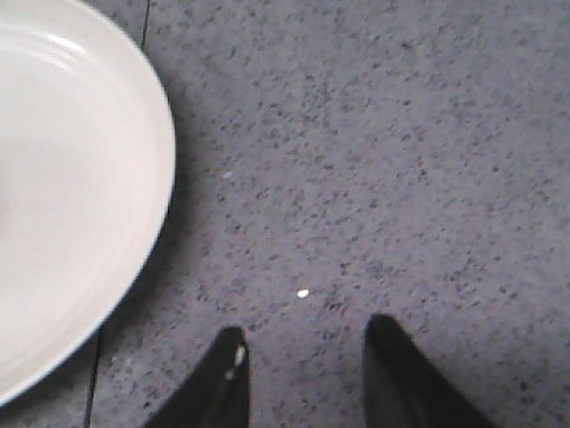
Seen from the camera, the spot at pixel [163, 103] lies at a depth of two hundred fifty-one millimetres.
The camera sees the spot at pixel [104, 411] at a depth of two hundred twenty-six millimetres.
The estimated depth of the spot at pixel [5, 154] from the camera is two hundred seventy-two millimetres.
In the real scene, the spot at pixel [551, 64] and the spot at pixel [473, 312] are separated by one hundred thirty-four millimetres, point to point.
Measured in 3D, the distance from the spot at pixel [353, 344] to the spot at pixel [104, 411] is ninety millimetres.
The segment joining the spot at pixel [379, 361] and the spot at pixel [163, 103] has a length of one hundred seventy-eight millimetres.
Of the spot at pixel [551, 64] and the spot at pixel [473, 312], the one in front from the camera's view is the spot at pixel [473, 312].
